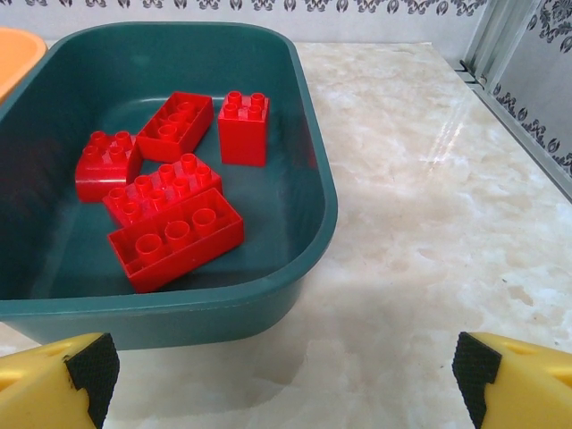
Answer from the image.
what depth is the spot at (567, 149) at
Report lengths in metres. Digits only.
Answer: 0.342
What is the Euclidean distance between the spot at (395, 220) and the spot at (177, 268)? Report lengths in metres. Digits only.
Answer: 0.141
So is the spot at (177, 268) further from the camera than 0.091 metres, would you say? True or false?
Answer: true
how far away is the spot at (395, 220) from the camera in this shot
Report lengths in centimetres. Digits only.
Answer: 23.4
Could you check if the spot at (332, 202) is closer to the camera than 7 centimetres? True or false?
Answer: false
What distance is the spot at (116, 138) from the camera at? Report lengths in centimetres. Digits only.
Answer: 23.8
